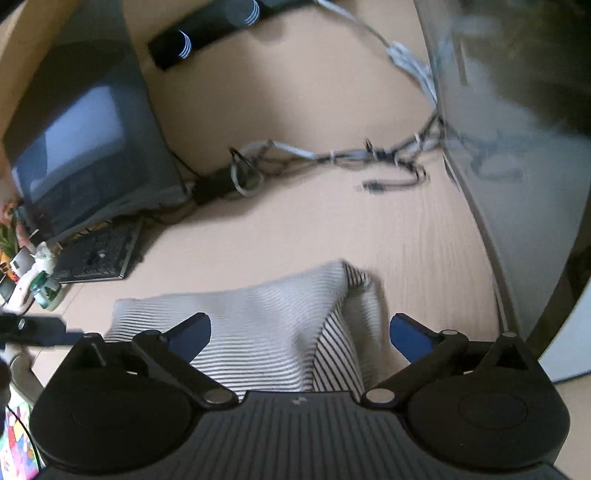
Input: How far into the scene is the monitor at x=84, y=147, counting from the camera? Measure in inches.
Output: 13.5 in.
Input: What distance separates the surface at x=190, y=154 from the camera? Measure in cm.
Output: 54.3 cm.
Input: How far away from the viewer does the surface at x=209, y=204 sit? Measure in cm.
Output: 51.6 cm.
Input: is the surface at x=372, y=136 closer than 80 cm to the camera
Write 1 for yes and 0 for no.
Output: 1
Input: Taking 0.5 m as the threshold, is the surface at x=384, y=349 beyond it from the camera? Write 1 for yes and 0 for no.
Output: 0
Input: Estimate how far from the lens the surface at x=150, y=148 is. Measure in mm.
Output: 317 mm.
